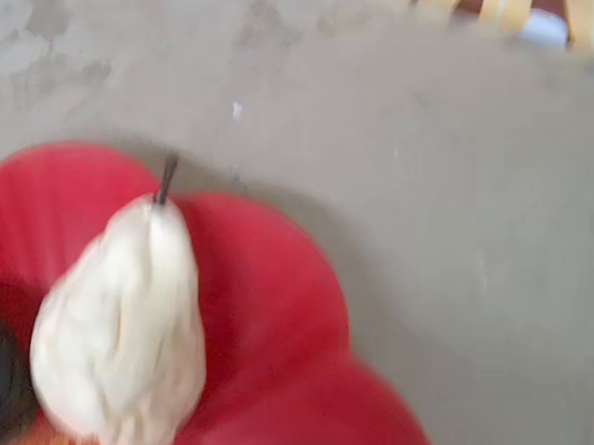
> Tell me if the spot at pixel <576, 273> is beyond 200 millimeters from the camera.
yes
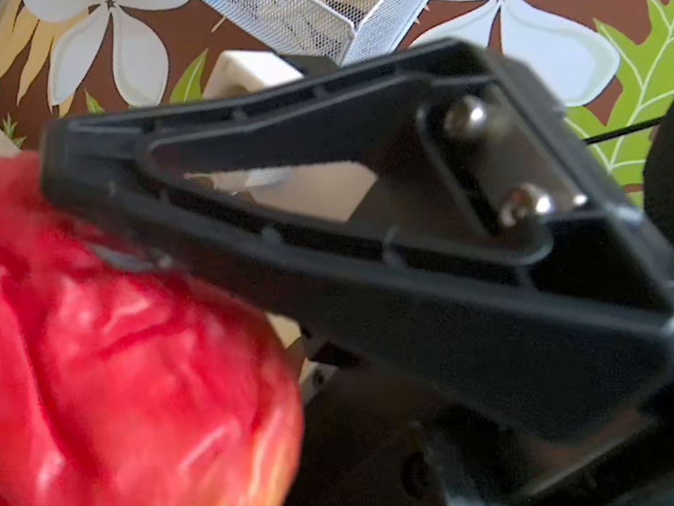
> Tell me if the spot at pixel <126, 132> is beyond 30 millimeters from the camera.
yes
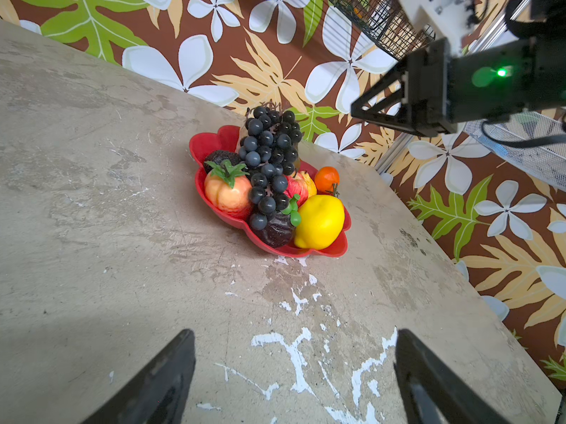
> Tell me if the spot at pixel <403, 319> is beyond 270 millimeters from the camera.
yes
